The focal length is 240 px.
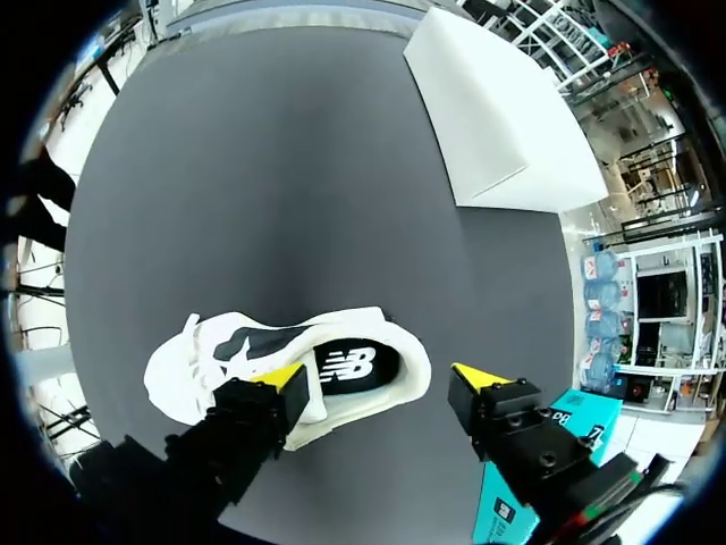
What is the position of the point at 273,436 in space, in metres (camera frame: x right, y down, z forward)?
(-0.037, 0.054, 0.063)

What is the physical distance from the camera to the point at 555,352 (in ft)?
1.212

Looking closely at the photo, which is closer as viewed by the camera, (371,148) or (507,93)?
(507,93)

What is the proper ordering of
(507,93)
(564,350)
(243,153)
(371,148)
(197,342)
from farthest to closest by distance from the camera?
1. (564,350)
2. (371,148)
3. (243,153)
4. (507,93)
5. (197,342)

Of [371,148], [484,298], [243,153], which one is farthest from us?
[484,298]

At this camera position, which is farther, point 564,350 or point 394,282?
point 564,350

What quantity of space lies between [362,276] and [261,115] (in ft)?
0.871

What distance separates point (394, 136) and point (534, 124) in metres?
0.193

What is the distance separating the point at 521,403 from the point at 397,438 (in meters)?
0.254

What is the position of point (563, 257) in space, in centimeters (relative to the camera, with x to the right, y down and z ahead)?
(39.0, -4.8, 39.7)

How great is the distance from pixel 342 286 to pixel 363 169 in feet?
0.485

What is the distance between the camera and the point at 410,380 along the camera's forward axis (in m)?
0.163

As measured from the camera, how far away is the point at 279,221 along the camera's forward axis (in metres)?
0.241

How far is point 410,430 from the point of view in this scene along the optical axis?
26.5 centimetres

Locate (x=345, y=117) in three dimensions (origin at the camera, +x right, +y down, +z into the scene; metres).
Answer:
(-0.048, -0.226, 0.276)

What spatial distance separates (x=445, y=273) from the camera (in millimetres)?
297

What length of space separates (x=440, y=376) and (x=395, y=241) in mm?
181

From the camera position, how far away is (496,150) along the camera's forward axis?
215 mm

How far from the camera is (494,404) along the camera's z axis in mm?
67

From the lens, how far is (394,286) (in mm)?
274

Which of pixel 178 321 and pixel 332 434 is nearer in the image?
pixel 178 321

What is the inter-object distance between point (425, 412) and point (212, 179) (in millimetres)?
398

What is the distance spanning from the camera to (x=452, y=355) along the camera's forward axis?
291 mm
